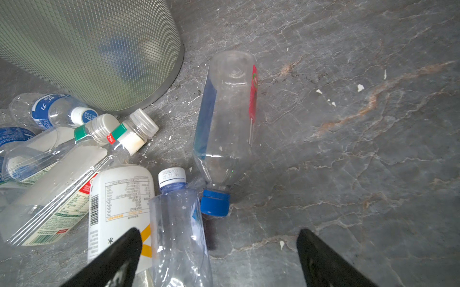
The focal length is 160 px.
Quick one: fingertip distance to the white cap at pixel (173, 174)? (Unit: inches) Roughly is fine.
4 inches

Is the blue cap at pixel (214, 200) beyond where the jaws end up after a 1.3 inches advance along their pointing direction?
yes

